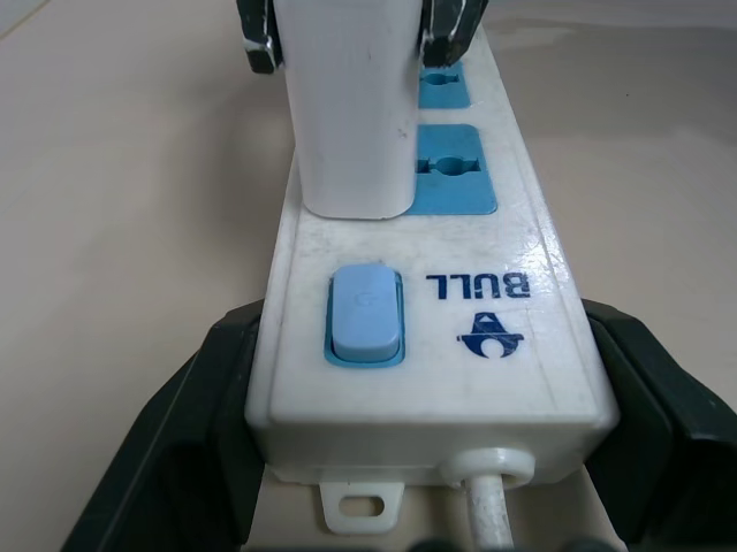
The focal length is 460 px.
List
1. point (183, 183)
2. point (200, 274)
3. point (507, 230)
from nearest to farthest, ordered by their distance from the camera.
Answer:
point (507, 230) → point (200, 274) → point (183, 183)

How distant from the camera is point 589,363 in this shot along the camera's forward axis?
0.07 metres

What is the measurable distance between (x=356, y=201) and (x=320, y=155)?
12 mm

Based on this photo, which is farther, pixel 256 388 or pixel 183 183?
pixel 183 183

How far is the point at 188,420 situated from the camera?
62 millimetres

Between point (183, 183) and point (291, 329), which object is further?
point (183, 183)

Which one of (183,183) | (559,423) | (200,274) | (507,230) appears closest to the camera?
(559,423)

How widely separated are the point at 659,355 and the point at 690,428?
1.4cm

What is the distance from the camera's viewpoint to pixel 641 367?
68mm

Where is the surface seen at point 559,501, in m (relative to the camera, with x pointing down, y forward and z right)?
(0.043, 0.086, 0.037)

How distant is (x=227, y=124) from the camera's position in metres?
0.17

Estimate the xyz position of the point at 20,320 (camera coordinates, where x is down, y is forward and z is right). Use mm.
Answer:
(11, 115, -90)

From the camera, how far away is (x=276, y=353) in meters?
0.07

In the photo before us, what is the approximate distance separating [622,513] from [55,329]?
0.421 feet

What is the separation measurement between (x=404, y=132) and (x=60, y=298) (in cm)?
10.1

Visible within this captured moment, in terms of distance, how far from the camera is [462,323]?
76 mm

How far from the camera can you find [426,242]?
0.09 metres

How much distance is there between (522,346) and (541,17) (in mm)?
209

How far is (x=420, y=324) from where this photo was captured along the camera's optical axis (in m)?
0.08

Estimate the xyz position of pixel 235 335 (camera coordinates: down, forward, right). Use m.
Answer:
(0.010, 0.079, -0.023)

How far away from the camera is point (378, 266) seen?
0.261 ft

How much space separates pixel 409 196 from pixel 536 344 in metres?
0.04
